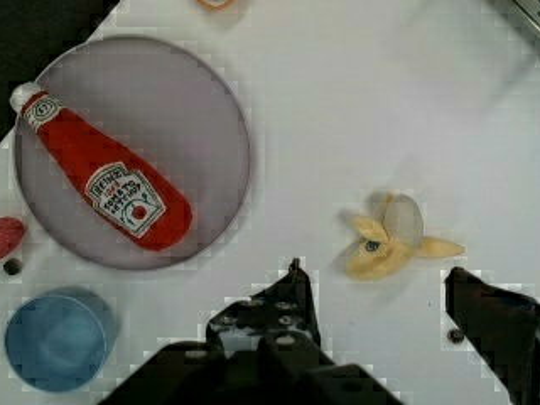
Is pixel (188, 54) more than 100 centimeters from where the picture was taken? no
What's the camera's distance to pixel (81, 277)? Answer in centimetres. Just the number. 57.1
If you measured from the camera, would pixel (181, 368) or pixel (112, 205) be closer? pixel (181, 368)
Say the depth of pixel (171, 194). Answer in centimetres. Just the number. 52.1
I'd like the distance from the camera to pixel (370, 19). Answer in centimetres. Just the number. 56.1
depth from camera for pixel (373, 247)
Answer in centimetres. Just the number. 56.5
